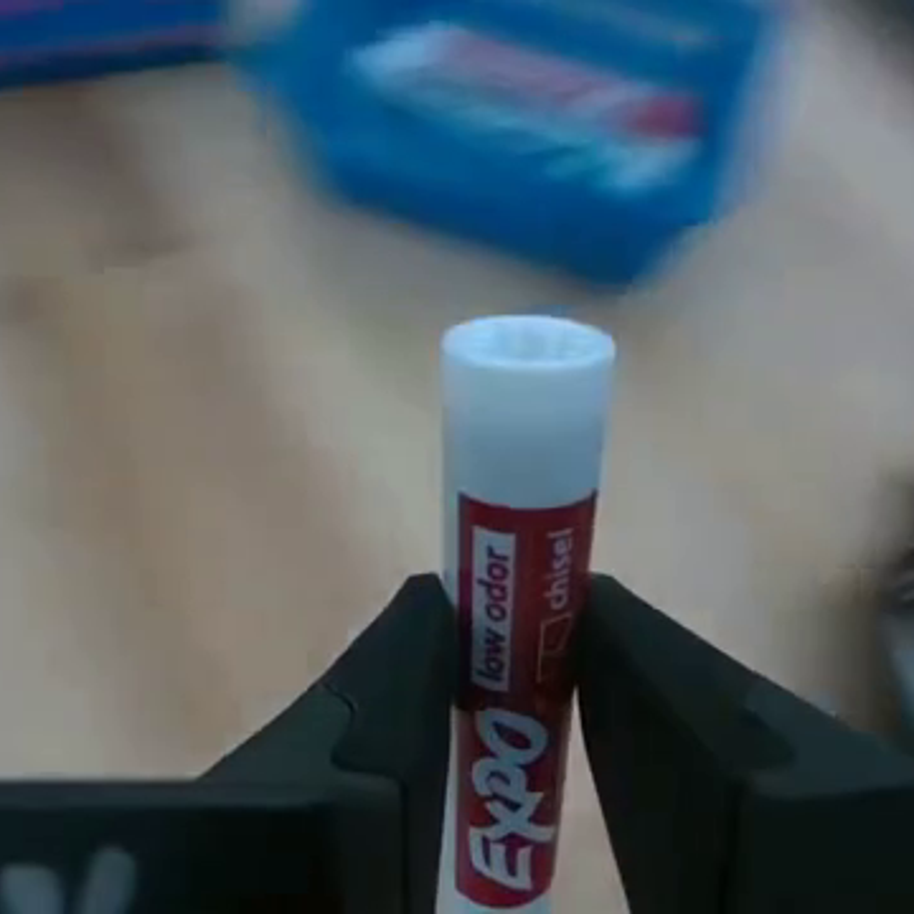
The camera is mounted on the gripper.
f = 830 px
(1) Is the red marker at (511, 686) less than 3 centimeters from where the fingers end? Answer yes or no.
Solution: yes
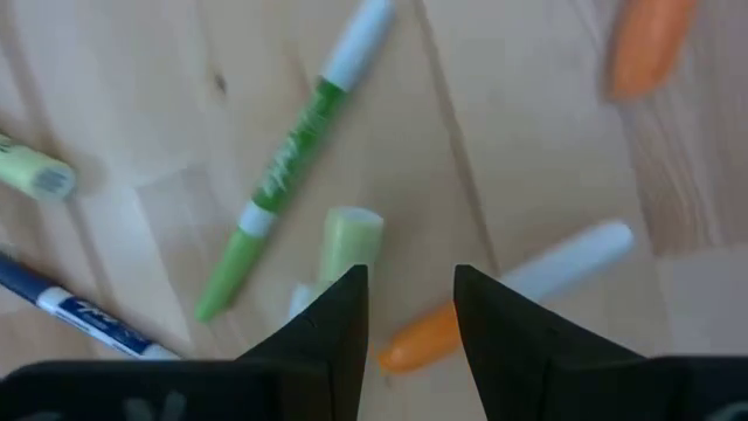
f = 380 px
(2) Is the orange-and-white marker at (567, 262) less than 3 centimeters from where the fingers end? Answer yes or no.
Solution: no
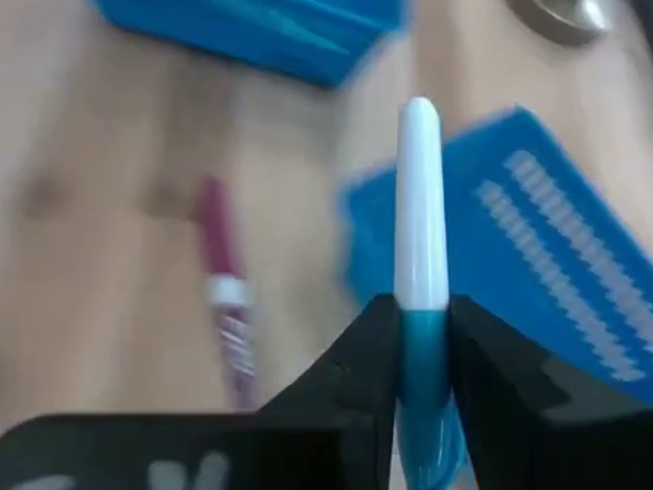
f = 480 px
(3) Is the blue-and-white marker at (417, 227) less than 1 centimeter from where the fingers end? Answer yes or no.
Solution: no
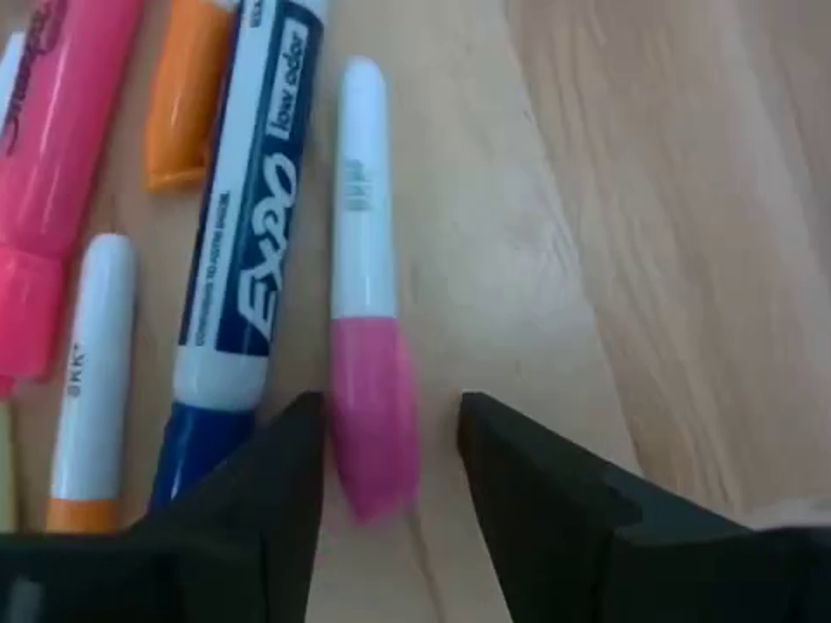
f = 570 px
(4) Is the blue Expo marker at (238, 225) less than 3 centimeters from where the fingers end? Answer yes or no.
Solution: no
